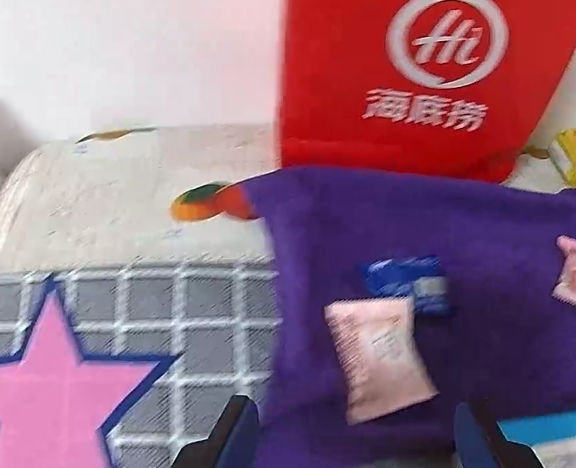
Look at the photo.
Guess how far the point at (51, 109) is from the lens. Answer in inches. 15.5in
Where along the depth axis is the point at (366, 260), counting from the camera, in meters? 0.301m
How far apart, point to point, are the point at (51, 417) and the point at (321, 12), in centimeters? 31.2cm
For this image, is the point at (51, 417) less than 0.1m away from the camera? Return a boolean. false
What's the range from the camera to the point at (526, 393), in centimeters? 24.0cm
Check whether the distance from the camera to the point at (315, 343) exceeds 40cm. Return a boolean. false
